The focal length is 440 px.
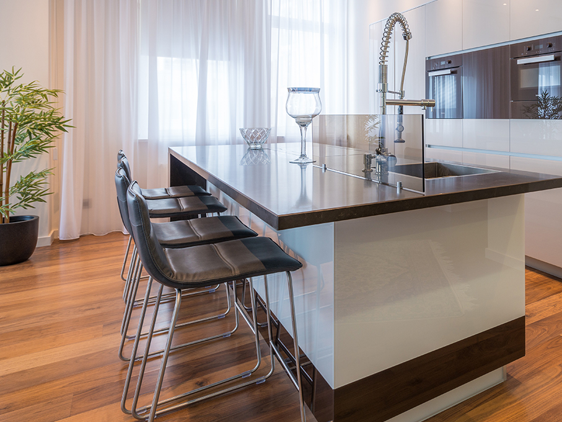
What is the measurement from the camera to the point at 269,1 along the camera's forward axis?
4.85m

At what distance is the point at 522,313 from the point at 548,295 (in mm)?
1117

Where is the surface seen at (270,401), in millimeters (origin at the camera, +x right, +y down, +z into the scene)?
(-37, 753, 1738)

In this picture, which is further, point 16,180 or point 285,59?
point 285,59

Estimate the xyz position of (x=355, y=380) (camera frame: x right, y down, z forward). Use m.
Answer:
(0.25, 0.55, 1.40)

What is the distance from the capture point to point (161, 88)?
4.51 metres

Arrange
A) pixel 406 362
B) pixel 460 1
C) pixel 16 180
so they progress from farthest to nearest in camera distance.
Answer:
pixel 16 180 → pixel 460 1 → pixel 406 362

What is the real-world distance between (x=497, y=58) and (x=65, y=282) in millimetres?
3461

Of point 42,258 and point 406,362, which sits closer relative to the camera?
point 406,362

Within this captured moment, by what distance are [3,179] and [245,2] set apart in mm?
2874

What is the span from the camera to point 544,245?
289 centimetres

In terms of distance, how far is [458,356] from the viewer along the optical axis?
158cm

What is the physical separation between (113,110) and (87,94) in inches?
10.2

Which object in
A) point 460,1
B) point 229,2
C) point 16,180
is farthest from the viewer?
point 229,2

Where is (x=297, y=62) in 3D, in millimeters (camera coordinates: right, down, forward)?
(197, -1711, 5040)

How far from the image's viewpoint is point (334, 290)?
135 cm

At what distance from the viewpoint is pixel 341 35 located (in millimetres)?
5235

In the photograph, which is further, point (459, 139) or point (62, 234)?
point (62, 234)

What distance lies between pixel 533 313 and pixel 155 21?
13.5 feet

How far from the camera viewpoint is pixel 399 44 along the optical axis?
4.20 meters

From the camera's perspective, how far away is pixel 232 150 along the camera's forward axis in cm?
295

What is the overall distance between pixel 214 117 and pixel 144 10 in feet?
3.88

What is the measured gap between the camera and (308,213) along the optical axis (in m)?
1.09
